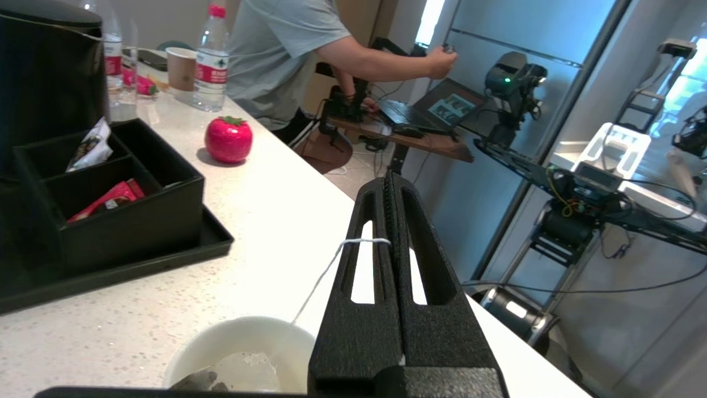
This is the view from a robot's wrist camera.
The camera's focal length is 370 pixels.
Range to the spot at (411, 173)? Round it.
184 centimetres

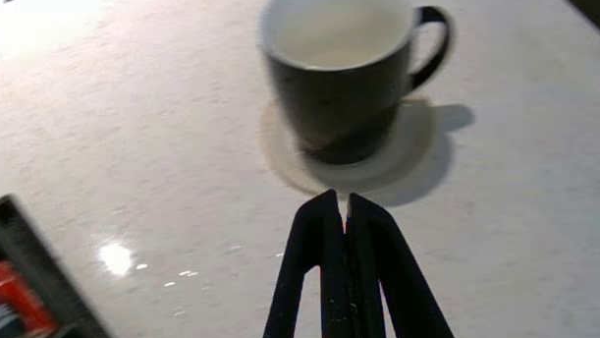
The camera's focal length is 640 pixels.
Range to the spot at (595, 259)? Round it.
38 centimetres

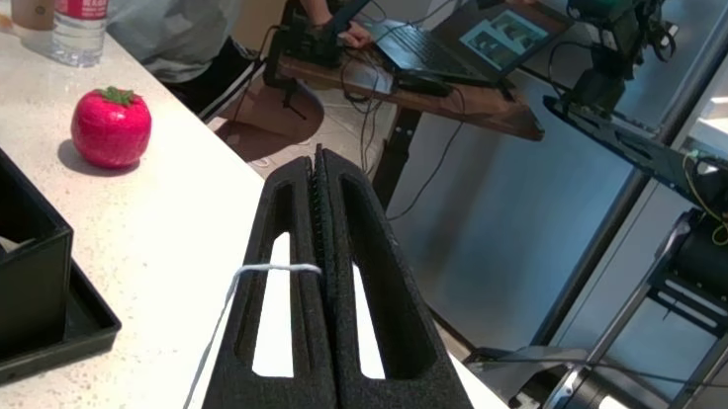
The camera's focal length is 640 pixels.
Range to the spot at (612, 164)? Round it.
148 centimetres

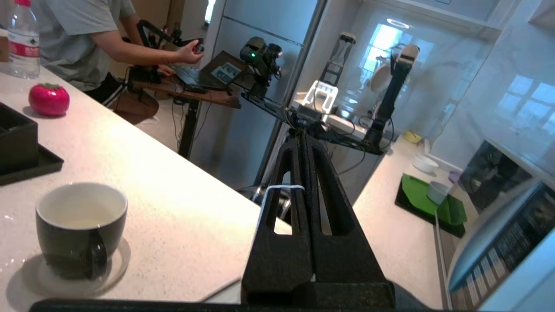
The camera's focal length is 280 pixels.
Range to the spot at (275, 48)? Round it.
142 centimetres

